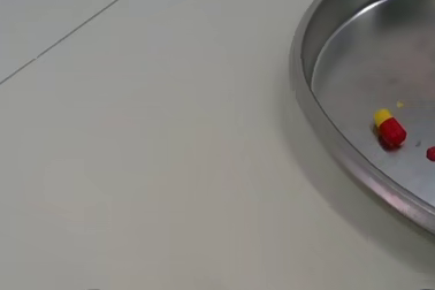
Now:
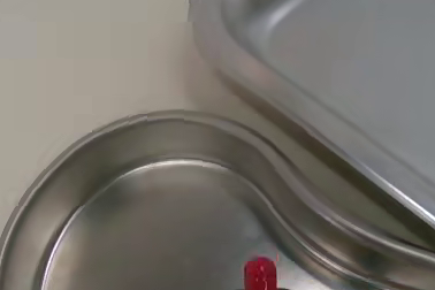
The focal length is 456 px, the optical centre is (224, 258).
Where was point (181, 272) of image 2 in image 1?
[415, 79]
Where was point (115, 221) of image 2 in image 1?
[360, 43]
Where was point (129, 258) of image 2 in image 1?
[370, 69]
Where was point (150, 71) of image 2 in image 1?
out of view
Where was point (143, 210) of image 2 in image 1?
[385, 35]
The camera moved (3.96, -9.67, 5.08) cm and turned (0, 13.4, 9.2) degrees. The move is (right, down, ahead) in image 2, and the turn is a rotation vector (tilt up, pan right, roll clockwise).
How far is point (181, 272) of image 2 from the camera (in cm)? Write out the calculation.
In image 1: (415, 79)
Lens distortion: small
Without the rotation = (415, 79) rotated by (0, -13.4, -9.2) degrees = (271, 71)
Shift in y = 71 - 272 = -201 px
Pixels from centre = 71 - 258 = -187 px
Depth = (focal length * move down - pixels from centre * move ahead) / shift = (456 * (-9.67) - (-187) * 5.08) / (-201) = (-4409.52 - (-949.96)) / (-201) = -3459.56 / (-201) = 17.2 cm
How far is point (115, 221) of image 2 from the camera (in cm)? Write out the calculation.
In image 1: (360, 43)
Lens distortion: small
Without the rotation = (360, 43) rotated by (0, -13.4, -9.2) degrees = (216, 40)
Shift in y = 40 - 221 = -181 px
Pixels from centre = 40 - 258 = -218 px
Depth = (focal length * move down - pixels from centre * move ahead) / shift = (456 * (-9.67) - (-218) * 5.08) / (-181) = (-4409.52 - (-1107.44)) / (-181) = -3302.08 / (-181) = 18.2 cm
